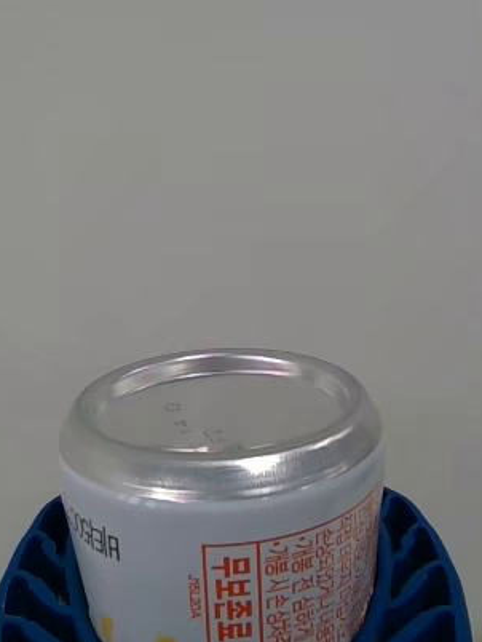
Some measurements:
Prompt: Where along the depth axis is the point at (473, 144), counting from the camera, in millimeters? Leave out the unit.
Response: 258

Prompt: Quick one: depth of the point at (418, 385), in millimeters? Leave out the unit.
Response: 272

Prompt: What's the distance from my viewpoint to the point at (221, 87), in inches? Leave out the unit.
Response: 8.3

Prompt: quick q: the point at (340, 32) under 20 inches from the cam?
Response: yes

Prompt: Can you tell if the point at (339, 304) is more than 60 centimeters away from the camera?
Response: no

